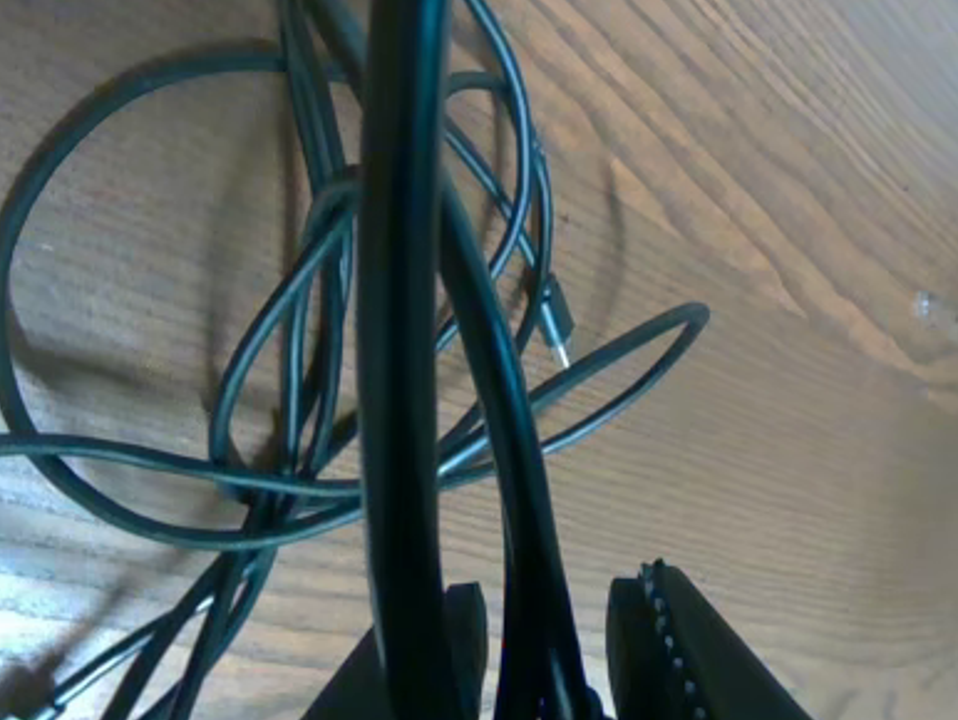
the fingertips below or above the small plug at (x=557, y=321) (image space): below
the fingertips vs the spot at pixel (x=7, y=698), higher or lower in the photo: higher
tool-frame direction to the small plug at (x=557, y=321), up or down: down
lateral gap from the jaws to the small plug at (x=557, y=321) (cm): 0.7 right
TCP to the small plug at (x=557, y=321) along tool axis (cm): 17.8
